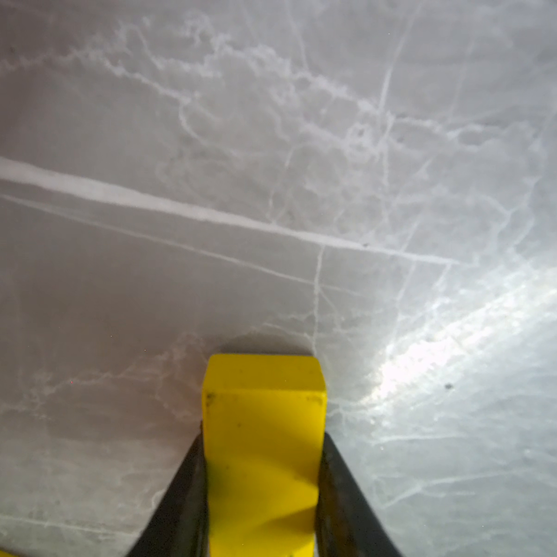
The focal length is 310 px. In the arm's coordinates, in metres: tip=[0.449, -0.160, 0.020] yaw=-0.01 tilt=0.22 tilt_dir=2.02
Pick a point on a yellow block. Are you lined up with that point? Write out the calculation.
Yellow block: at (262, 409)
Going straight down, the gripper lands at: (265, 450)
Gap right in the picture ≈ 0.001 m
Gap up in the picture ≈ 0.022 m
Picture right, in the arm's axes = (cos(yaw), sin(yaw)) = (cos(-0.01), sin(-0.01)) = (1.000, -0.010)
Picture up, in the arm's axes = (-sin(yaw), cos(yaw)) = (0.010, 1.000)
Move = gap right × picture right + gap up × picture up = 0.001 × (1.000, -0.010) + 0.022 × (0.010, 1.000) = (0.001, 0.022) m
Goal = tip + move = (0.449, -0.160) + (0.001, 0.022) = (0.450, -0.138) m
Distance to move = √(0.001² + 0.022²) = 0.022 m
Lined up (within 0.02 m)? 0.022 ≥ 0.02, so no
